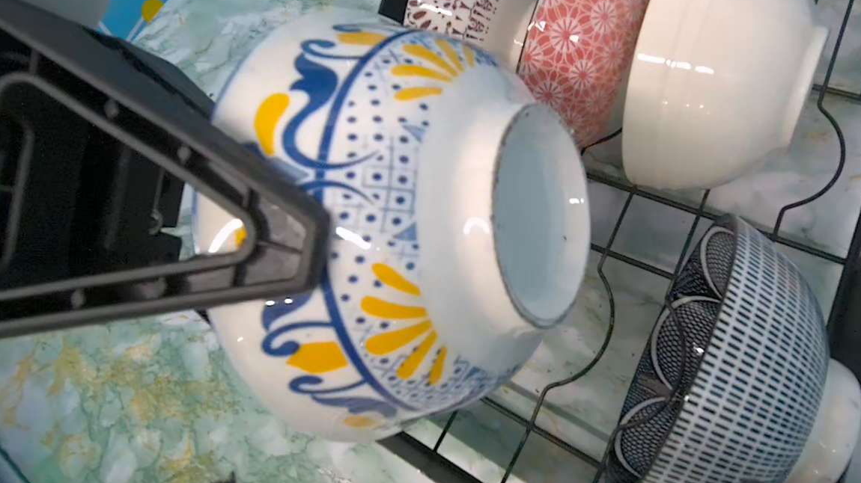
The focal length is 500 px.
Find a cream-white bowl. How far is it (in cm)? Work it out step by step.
Position in the image: (733, 36)
Edge pixels: (637, 43), (805, 99)
Size in pixels = sqrt((805 - 637)**2 + (99 - 43)**2) = 177 px
True size ~ 7.4 cm
Depth = focal length * true size / size in pixels = 500 * 7.4 / 177 = 20.9 cm
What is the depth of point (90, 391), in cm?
33.3
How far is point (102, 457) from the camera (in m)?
0.310
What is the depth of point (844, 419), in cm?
16.9
